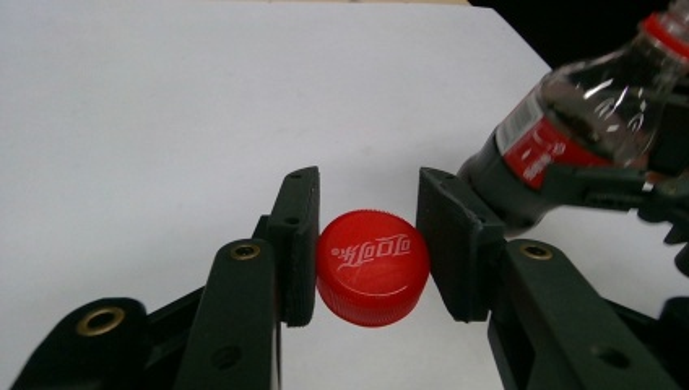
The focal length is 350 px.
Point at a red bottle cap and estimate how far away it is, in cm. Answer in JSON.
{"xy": [372, 264], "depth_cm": 9.1}
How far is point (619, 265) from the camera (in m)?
0.343
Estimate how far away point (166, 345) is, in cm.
6.5
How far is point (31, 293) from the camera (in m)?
0.182
